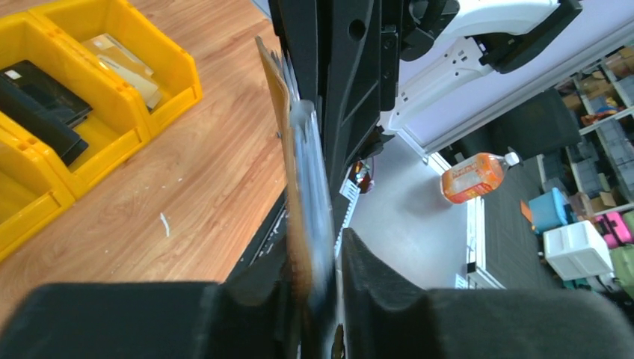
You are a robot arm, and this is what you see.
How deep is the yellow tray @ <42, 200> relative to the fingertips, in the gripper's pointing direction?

10.7 centimeters.

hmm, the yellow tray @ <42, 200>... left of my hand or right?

Left.

